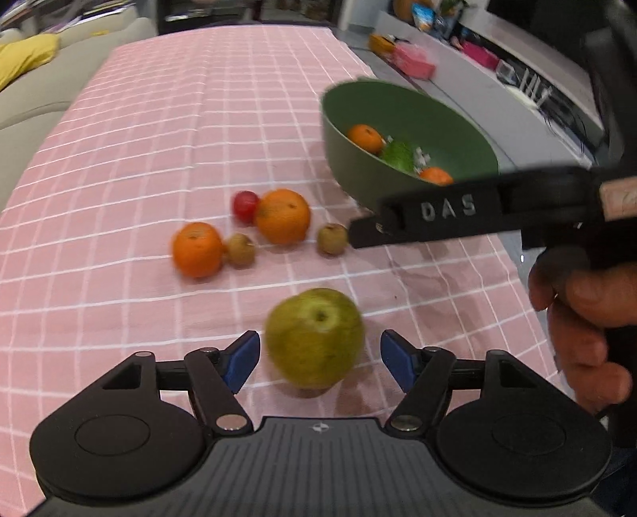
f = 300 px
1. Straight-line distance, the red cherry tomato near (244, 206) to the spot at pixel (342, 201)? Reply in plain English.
My estimate is 103 millimeters.
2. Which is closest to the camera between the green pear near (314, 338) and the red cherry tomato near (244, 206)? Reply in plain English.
The green pear is nearer the lens.
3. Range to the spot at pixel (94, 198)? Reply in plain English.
It's 250 millimeters away.
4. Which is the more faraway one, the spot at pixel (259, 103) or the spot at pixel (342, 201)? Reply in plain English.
The farther one is the spot at pixel (259, 103).
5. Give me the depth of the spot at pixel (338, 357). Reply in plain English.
I'd say 153 millimeters.
